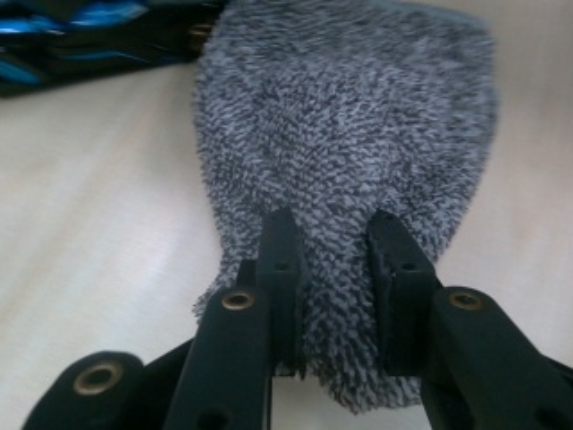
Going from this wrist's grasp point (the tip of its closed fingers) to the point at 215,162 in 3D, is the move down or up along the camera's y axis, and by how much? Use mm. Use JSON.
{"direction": "up", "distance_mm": 23}

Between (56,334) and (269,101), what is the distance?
0.094 m

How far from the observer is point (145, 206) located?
133 mm

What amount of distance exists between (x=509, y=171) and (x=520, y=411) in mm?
143

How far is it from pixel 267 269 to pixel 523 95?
0.574ft

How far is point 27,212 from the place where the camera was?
126 mm

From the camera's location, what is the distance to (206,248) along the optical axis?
131 mm

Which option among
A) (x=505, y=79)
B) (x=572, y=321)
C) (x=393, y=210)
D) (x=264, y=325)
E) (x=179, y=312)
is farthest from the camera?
(x=505, y=79)

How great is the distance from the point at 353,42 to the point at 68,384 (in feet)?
0.417

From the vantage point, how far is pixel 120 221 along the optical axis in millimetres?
130

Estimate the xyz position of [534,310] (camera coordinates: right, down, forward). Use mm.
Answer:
(92, 35, 142)

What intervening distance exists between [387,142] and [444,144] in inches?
0.76

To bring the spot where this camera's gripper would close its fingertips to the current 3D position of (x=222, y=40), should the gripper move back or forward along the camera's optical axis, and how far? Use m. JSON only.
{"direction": "forward", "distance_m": 0.020}

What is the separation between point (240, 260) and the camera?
0.096m

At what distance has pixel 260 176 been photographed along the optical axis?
0.349 ft

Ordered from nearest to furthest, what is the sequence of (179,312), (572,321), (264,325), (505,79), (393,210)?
(264,325) → (393,210) → (179,312) → (572,321) → (505,79)

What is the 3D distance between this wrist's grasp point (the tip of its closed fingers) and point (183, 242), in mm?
48

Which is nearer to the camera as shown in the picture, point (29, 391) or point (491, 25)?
point (29, 391)

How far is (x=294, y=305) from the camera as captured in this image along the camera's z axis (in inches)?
2.99

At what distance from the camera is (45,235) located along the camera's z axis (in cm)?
12.5

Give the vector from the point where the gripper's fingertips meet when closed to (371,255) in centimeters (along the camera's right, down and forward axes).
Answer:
(0.8, 0.1, -2.6)

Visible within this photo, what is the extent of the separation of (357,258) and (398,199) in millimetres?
23

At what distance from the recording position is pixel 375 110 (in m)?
0.117

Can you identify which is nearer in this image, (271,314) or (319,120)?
(271,314)

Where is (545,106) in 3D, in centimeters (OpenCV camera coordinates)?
(12.5, -5.2, 18.5)

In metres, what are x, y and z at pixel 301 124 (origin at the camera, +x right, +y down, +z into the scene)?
(0.004, -0.026, 0.113)

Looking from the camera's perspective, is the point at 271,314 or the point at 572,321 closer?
the point at 271,314
